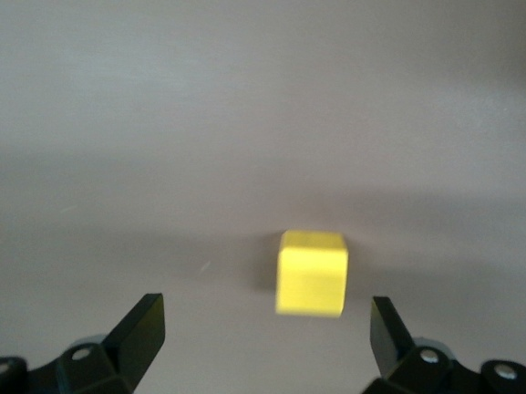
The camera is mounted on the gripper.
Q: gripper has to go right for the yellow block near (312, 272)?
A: Yep.
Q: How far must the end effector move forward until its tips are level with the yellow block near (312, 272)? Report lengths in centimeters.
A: ~9.0cm.
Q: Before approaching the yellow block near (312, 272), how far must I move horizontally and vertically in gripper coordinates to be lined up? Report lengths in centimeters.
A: 2.5cm right, 2.0cm down.
